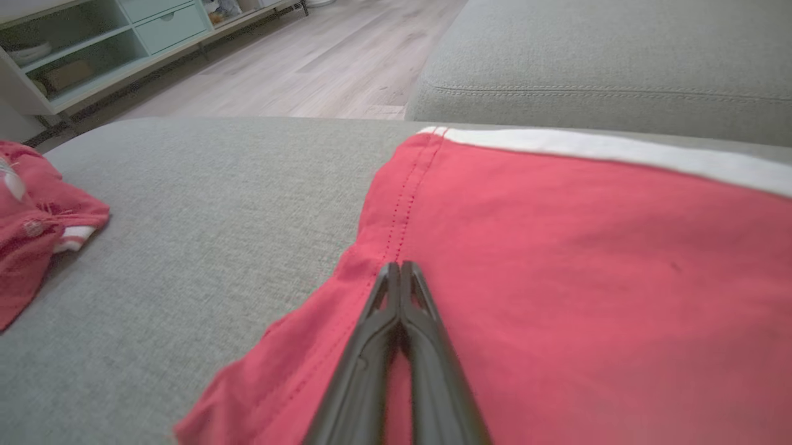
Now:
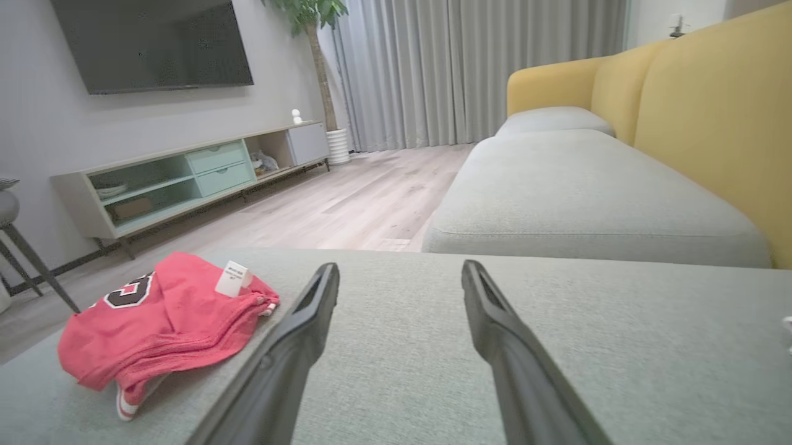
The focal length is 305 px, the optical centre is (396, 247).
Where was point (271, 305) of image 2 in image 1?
[74, 232]
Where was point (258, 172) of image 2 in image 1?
[215, 18]
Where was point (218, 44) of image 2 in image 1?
out of view
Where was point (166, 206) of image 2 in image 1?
[107, 69]
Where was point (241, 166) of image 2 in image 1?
[190, 9]
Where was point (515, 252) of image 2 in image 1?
[547, 121]
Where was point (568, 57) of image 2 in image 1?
out of view
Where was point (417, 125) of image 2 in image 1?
out of view
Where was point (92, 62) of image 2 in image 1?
out of view
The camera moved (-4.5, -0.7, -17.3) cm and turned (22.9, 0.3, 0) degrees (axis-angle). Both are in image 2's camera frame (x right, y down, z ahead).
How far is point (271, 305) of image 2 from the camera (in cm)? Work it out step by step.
In image 1: (74, 232)
Lens distortion: too large to triangulate
Estimated depth ≈ 32.4 cm
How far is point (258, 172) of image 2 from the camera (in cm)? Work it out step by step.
In image 1: (215, 18)
Lens distortion: too large to triangulate
Estimated depth ≈ 247.3 cm
